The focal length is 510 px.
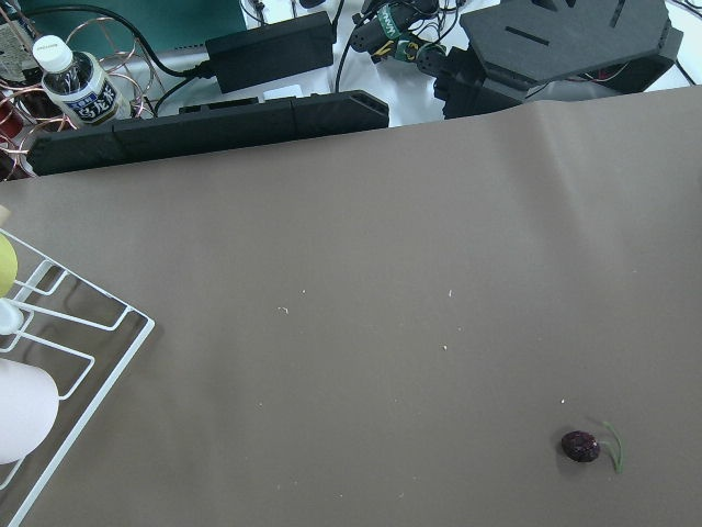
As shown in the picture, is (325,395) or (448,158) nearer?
(325,395)

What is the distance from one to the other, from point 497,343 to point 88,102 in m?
0.473

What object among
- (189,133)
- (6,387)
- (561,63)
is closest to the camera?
(6,387)

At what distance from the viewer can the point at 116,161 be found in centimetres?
56.4

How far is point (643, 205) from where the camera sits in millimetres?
544

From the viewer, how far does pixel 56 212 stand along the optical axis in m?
0.540

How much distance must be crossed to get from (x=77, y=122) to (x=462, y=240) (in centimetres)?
42.5

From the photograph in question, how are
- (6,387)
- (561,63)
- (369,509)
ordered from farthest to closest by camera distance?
(561,63) → (369,509) → (6,387)

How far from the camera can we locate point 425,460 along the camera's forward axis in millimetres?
458

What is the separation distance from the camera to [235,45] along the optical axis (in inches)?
25.86

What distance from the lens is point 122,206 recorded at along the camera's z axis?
1.781ft

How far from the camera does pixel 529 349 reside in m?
0.492

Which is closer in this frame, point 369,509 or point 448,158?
point 369,509

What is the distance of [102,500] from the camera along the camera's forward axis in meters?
0.445

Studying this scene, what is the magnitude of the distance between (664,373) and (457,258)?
0.222m

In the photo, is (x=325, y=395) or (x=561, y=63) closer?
(x=325, y=395)

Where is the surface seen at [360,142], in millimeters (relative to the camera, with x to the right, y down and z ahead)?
(10, -139, 570)

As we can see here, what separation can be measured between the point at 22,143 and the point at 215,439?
45.2 cm

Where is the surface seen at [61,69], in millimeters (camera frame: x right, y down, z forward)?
(-276, -187, 484)

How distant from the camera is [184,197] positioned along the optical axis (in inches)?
21.52

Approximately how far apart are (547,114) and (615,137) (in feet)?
0.262

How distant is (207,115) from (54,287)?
0.752 ft

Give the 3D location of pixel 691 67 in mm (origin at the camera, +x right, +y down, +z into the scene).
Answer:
(494, -289, 736)
